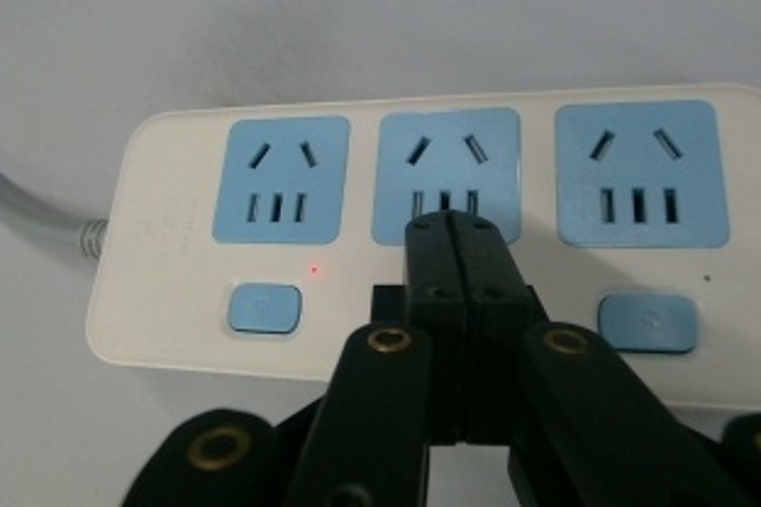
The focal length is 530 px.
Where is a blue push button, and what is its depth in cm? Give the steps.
Position in the image: (264, 303)
Opposite edges: (264, 283), (264, 332)
Span in the image = 332 - 283 = 49 px
Physical span ≈ 1.1 cm
Depth = focal length × physical span / span in the image = 530 × 1.1 / 49 = 11.9 cm
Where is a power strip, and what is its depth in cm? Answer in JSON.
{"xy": [635, 184], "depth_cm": 11.4}
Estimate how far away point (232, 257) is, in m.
0.130
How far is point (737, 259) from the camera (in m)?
0.105
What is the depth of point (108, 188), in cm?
18.2
